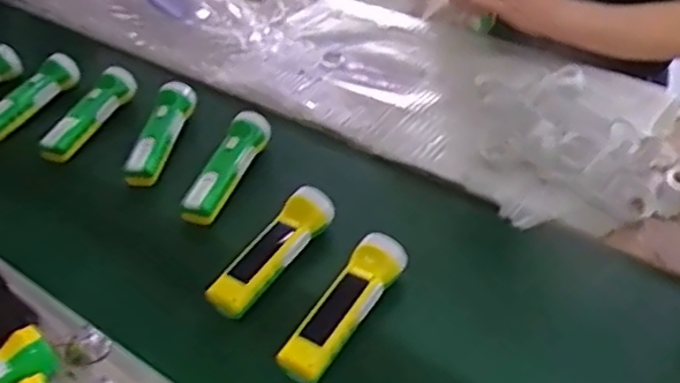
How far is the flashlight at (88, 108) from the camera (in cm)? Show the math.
Opposite edges: (130, 72), (44, 158)
True span ~ 16.1 cm
Span in the image = sqrt((130 - 44)**2 + (158 - 72)**2) = 122 px
Focal length ~ 710 px
Depth = focal length * true span / span in the image = 710 * 16.1 / 122 = 93.7 cm
